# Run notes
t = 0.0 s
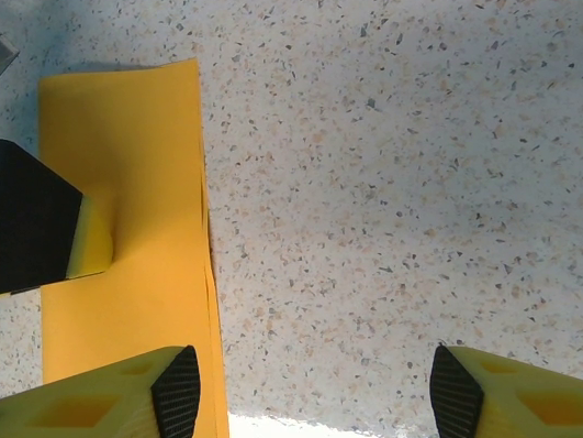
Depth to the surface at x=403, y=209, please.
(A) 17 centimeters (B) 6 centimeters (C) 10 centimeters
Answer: A
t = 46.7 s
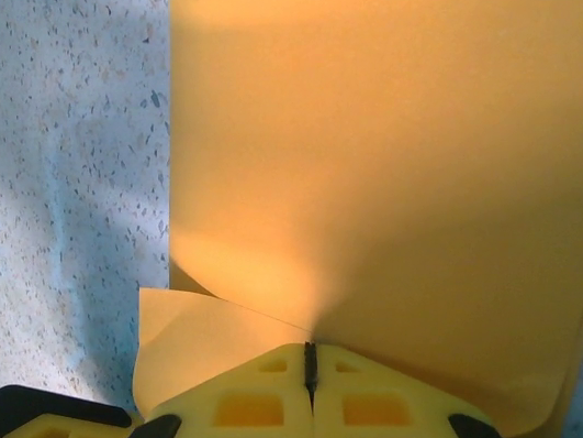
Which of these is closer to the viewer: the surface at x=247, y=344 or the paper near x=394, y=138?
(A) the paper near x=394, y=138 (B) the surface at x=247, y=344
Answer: A
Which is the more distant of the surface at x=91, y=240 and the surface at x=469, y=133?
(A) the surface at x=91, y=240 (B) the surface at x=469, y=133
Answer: A
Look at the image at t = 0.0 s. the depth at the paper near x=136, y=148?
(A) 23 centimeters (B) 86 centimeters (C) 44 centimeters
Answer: A
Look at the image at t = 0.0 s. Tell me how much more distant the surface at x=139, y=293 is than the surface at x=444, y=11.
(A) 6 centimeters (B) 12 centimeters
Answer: A
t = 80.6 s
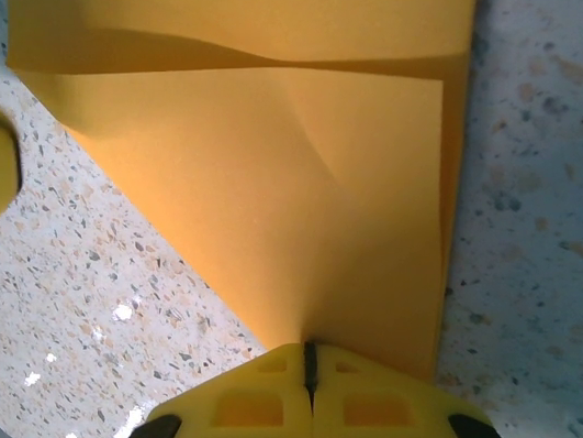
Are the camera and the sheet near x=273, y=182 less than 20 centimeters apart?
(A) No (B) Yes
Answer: B
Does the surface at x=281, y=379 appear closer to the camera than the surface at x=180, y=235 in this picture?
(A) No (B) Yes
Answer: B
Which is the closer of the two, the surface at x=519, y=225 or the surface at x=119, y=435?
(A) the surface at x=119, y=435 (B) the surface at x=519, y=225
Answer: B
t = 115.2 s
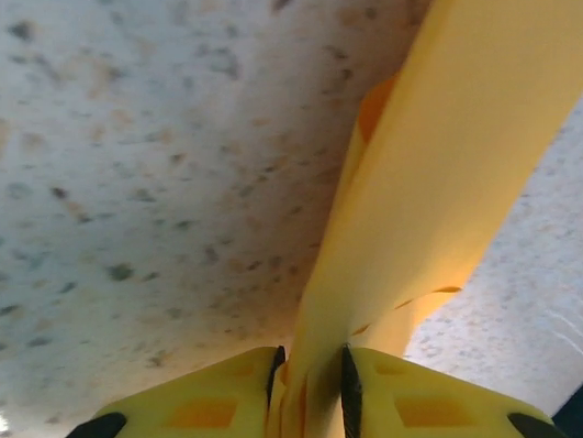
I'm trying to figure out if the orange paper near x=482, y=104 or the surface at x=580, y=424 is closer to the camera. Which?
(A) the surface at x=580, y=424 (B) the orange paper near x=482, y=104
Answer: B
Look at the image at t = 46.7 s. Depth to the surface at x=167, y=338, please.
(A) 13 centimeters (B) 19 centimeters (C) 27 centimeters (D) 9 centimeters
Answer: A
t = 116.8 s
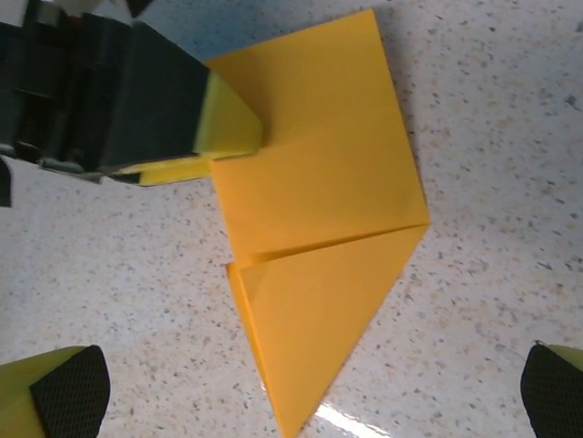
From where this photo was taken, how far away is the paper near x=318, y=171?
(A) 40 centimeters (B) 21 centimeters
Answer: B
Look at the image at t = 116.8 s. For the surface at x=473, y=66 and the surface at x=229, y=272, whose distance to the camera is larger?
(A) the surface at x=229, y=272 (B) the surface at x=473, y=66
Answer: A
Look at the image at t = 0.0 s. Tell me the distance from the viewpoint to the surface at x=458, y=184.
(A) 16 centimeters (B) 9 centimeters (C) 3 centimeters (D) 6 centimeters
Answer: A
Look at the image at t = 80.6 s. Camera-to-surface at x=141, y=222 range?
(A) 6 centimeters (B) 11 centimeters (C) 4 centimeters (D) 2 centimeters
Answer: B
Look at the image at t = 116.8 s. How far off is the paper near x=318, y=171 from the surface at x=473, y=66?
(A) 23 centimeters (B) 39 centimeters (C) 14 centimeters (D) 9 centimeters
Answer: D
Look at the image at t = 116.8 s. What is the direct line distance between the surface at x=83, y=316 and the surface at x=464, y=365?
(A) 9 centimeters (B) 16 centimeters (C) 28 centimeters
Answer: C
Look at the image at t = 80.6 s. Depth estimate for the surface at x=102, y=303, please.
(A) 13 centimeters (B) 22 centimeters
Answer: A
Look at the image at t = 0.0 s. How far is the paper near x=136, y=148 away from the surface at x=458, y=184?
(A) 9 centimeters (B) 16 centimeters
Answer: B
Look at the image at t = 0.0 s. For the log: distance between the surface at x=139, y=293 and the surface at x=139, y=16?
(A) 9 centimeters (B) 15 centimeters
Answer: B
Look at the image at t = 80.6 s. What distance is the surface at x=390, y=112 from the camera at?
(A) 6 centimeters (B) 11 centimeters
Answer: A
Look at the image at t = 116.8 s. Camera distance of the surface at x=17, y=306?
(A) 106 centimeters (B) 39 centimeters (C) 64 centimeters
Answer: B
